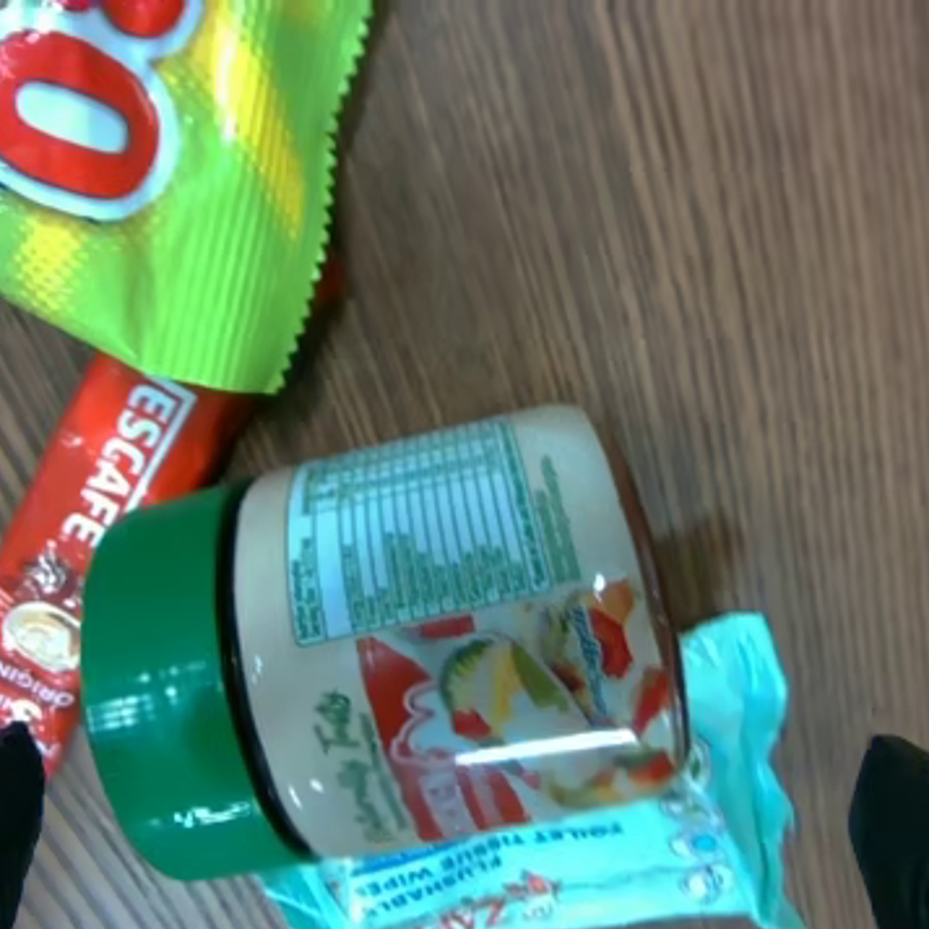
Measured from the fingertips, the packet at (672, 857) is 11.0 cm away.
